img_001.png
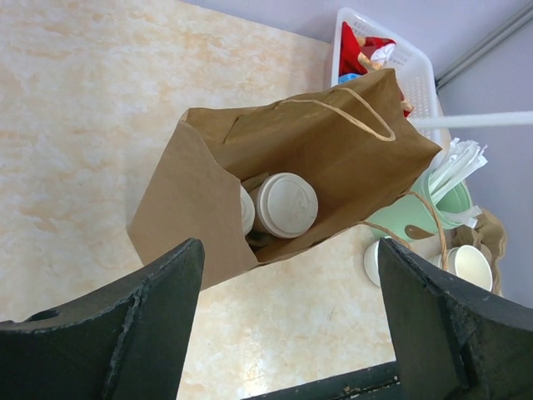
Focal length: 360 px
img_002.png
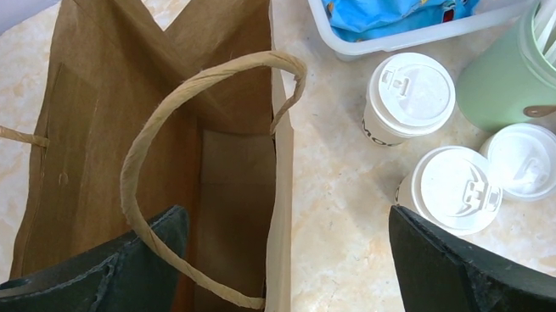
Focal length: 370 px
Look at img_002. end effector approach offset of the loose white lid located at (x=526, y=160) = 8.3 inches.
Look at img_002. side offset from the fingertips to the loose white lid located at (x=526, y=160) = 11.4 inches right.
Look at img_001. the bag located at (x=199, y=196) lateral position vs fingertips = 2.9 inches left.
